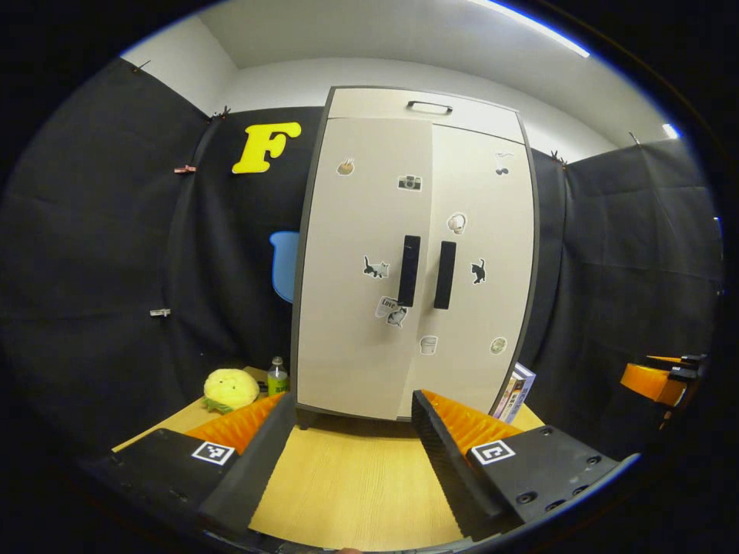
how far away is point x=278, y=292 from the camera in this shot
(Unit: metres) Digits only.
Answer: 0.900
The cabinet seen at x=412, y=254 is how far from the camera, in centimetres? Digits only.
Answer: 42.1
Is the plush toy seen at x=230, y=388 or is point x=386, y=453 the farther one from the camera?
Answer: plush toy seen at x=230, y=388
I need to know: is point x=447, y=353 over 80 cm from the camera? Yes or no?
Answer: No.
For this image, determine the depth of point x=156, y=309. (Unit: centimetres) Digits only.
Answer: 73.4
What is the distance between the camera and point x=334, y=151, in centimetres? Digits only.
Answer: 47.8
